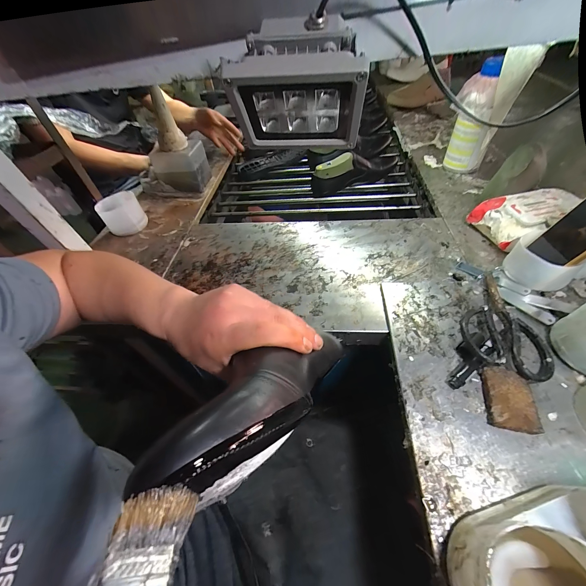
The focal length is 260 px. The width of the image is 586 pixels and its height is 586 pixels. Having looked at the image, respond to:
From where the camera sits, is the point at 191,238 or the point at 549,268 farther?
the point at 191,238

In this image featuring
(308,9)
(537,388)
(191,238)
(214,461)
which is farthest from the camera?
(191,238)

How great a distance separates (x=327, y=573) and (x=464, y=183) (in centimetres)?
82.5

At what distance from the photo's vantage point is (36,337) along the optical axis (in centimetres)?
27.6

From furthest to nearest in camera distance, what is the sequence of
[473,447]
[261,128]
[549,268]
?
[549,268] > [473,447] > [261,128]

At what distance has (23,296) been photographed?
0.267 metres

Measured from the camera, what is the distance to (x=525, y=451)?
0.937 ft

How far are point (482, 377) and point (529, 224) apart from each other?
318 mm

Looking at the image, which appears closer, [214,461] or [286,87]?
[214,461]

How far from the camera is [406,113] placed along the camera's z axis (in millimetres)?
1038

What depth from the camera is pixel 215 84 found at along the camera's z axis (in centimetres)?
135.9

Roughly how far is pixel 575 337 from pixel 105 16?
2.313 feet

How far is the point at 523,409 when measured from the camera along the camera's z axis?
30.0cm

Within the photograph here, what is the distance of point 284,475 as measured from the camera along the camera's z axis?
0.397 metres

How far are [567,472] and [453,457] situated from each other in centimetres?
10.8

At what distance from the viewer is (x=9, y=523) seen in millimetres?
183

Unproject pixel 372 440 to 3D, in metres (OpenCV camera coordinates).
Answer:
(0.146, 0.273, 0.480)

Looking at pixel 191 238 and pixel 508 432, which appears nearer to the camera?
pixel 508 432

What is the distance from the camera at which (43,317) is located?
0.279 meters

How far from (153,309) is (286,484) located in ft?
1.068

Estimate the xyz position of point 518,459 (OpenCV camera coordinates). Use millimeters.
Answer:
(244, 180, 282)

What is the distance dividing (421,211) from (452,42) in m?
0.455

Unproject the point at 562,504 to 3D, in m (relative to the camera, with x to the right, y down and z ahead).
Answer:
(0.230, 0.181, 0.222)
